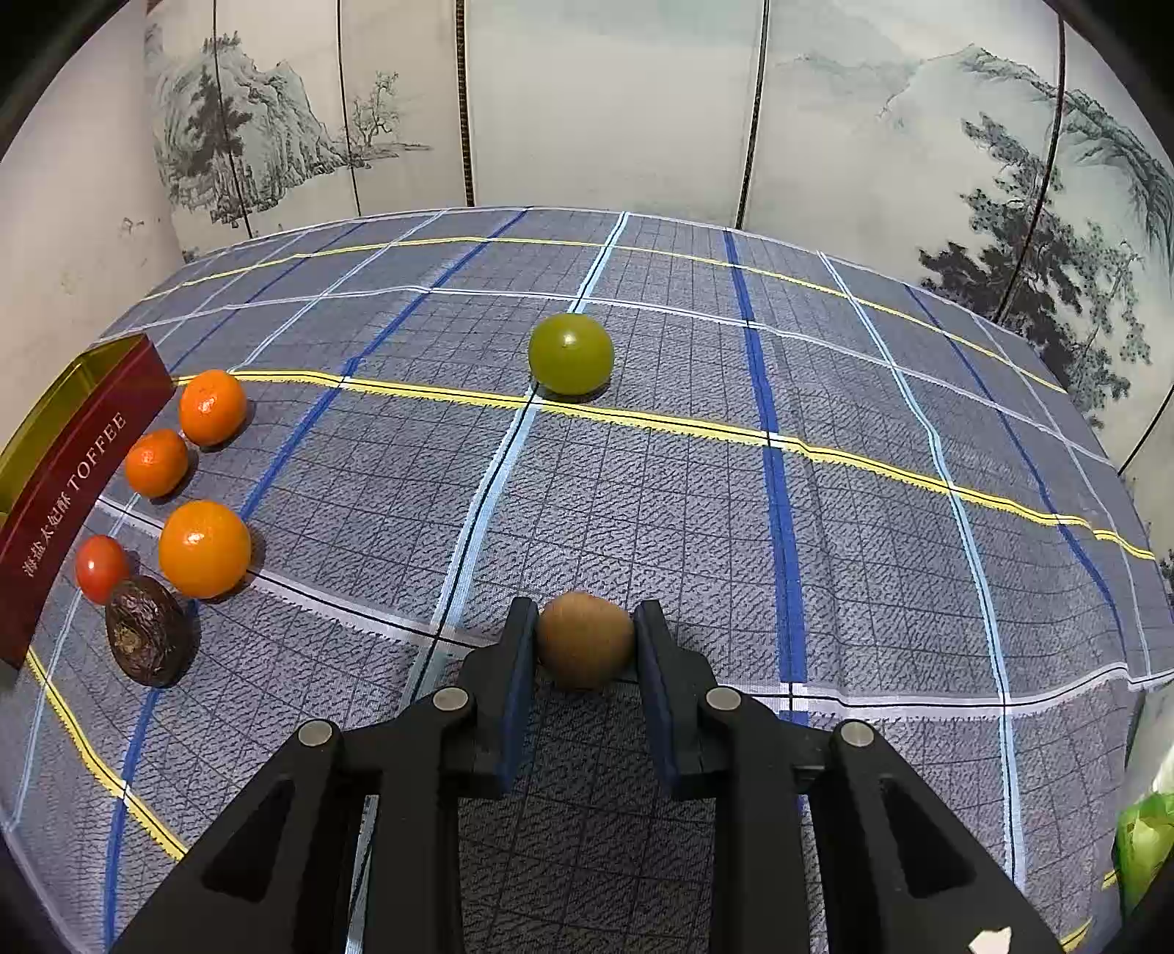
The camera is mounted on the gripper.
- If the two were slid sideways, each keeping its distance from the camera, until they overlapped in the picture, which of the brown kiwi or the green fruit @ <571, 354> would be partly hidden?
= the green fruit
- Suppose the green fruit @ <571, 354> and the brown kiwi traded spots. Would the green fruit @ <571, 354> then be farther from the camera than the brown kiwi?
= no
- Discarding the one that sits higher in the picture, which of the green fruit @ <571, 354> or the brown kiwi is kept?
= the brown kiwi
